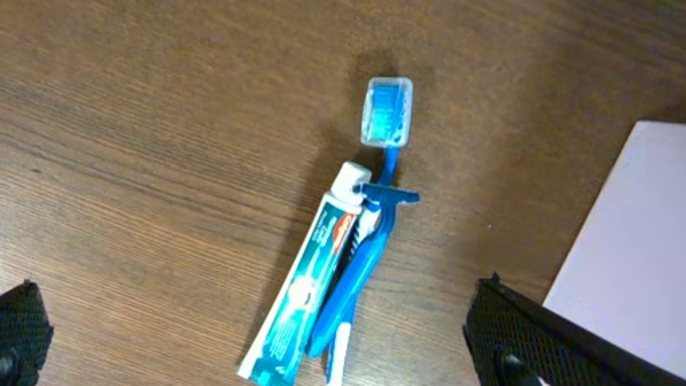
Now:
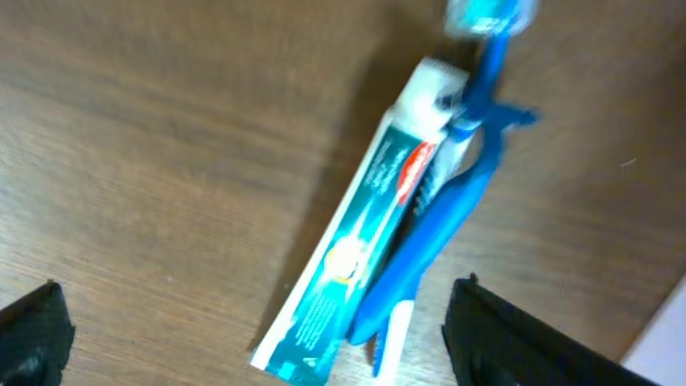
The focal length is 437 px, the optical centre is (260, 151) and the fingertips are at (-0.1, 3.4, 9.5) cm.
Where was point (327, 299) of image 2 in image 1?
[291, 321]
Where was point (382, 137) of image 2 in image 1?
[322, 209]
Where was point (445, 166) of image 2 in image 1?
[365, 228]
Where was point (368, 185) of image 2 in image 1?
[314, 240]
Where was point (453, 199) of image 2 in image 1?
[367, 249]
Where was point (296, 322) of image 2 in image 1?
[270, 340]
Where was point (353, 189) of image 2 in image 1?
[305, 243]
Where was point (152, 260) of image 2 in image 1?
[169, 295]
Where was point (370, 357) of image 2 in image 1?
[324, 369]
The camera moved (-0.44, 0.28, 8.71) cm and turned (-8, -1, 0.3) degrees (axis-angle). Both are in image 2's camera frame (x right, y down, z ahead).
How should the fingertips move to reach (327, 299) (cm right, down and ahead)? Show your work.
Match in image 1: (291, 321)
Lens distortion: small
Without the rotation = (291, 321) rotated by (8, 1, -0.3) degrees = (298, 254)
Shift in y = 254 − 299 = -45 px
Pixels from centre = 254 − 151 = 103 px
Depth = (focal length × move down − pixels from centre × move ahead) ÷ shift = (437 × 0.28 − 103 × 8.71) ÷ (-45) = (122.36 − 897.13) ÷ (-45) = -774.77 ÷ (-45) = 17.2 cm
Right of the camera = (x − centre x) × depth ÷ focal length = (327 − 260) × 17.2 ÷ 437 = 2.6 cm
Down from the camera = (y − centre y) × depth ÷ focal length = (299 − 151) × 17.2 ÷ 437 = 5.8 cm
From the fingertips = (right, down, depth) − fingertips = (2.6, 5.8, 17.2) − (-0.1, 3.4, 9.5) = (2.7, 2.4, 7.7) cm
Between the fingers? no
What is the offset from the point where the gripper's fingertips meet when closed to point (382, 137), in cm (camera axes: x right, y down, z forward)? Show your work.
Match in image 1: (322, 209)
Lens distortion: small
Without the rotation = (322, 209) rotated by (8, 1, -0.3) degrees = (329, 147)
Shift in x = 329 − 382 = -53 px
Pixels from centre = 329 − 260 = 69 px
Depth = (focal length × move right − pixels from centre × move ahead) ÷ shift = (437 × (-0.44) − 69 × 8.71) ÷ (-53) = (-192.28 − 600.99) ÷ (-53) = -793.27 ÷ (-53) = 15.0 cm
Right of the camera = (x − centre x) × depth ÷ focal length = (382 − 260) × 15.0 ÷ 437 = 4.2 cm
Down from the camera = (y − centre y) × depth ÷ focal length = (137 − 151) × 15.0 ÷ 437 = -0.5 cm
From the fingertips = (right, down, depth) − fingertips = (4.2, -0.5, 15.0) − (-0.1, 3.4, 9.5) = (4.3, -3.9, 5.5) cm
Between the fingers? no
